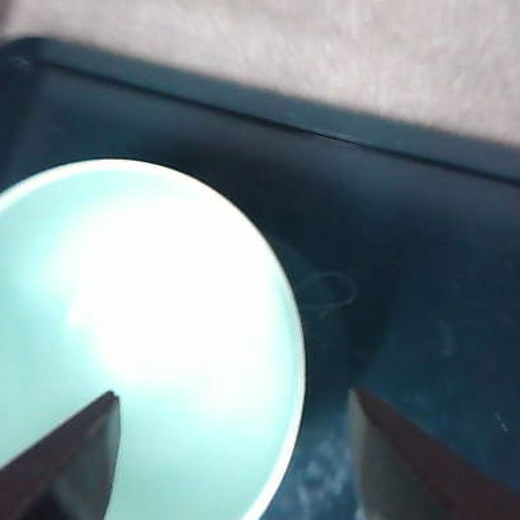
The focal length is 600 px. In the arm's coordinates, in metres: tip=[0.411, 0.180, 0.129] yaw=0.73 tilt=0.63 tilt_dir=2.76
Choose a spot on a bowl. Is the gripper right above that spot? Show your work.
Bowl: pixel (104, 366)
Spot straight below the gripper: (280, 402)
Gap right in the picture ≈ -0.076 m
Gap up in the picture ≈ 0.011 m
Picture right, in the arm's axes = (cos(yaw), sin(yaw)) = (cos(0.73), sin(0.73)) = (0.745, 0.667)
Picture up, in the arm's axes = (-sin(yaw), cos(yaw)) = (-0.667, 0.745)
Move = gap right × picture right + gap up × picture up = -0.076 × (0.745, 0.667) + 0.011 × (-0.667, 0.745) = (-0.064, -0.042) m
Goal = tip + move = (0.411, 0.180) + (-0.064, -0.042) = (0.347, 0.138) m
Length of the move = √((-0.064)² + (-0.042)²) = 0.077 m
Lined up (within 0.02 m)? 0.077 ≥ 0.02, so no
